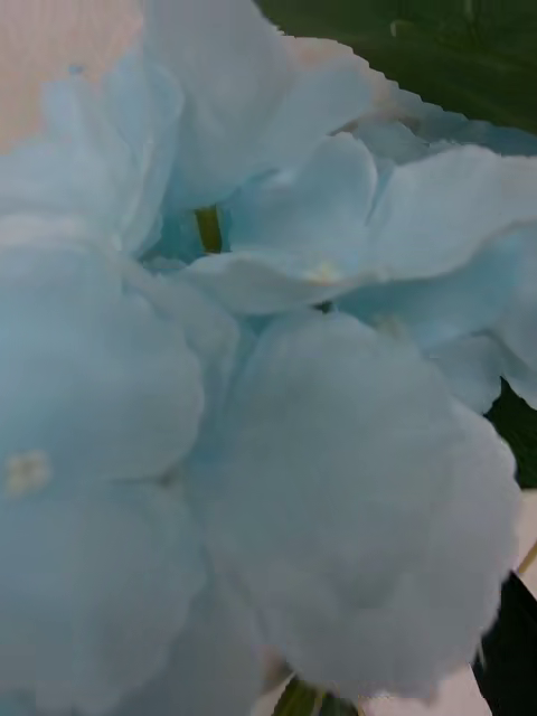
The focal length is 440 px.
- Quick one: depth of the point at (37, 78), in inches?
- 4 inches.
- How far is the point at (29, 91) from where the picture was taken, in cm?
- It's about 11 centimeters away.
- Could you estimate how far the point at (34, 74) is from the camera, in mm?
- Maybe 112 millimeters.
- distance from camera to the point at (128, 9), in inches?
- I'd say 4 inches.
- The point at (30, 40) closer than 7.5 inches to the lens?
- yes
